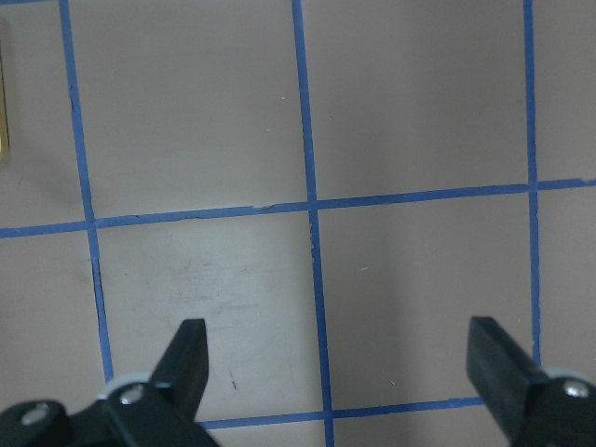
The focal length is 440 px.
The image puts the surface at (226, 114) at a depth of 456 mm.
From where the picture was taken, the surface at (413, 214) is about 470 mm away.
From the look of it, the surface at (436, 317) is 480 mm from the camera.
